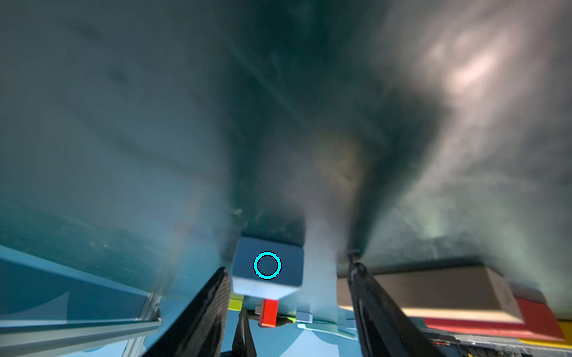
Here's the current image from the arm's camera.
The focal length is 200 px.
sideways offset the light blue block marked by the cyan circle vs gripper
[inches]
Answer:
left 0.5in
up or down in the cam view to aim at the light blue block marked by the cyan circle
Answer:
up
